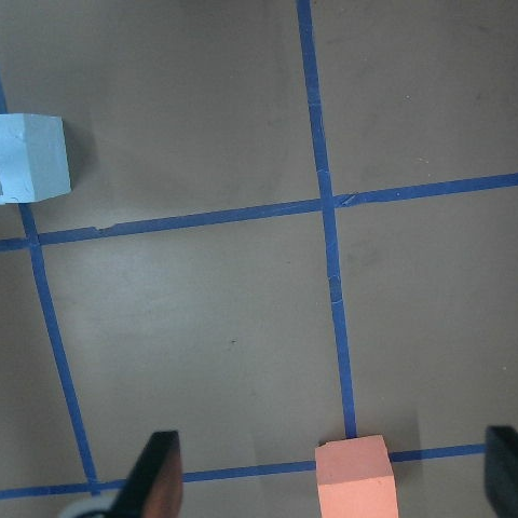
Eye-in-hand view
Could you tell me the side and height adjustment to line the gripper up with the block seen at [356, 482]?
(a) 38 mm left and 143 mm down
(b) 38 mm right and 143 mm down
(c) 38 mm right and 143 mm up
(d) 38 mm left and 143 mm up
(b)
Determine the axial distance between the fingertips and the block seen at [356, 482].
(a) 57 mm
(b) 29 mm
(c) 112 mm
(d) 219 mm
(d)
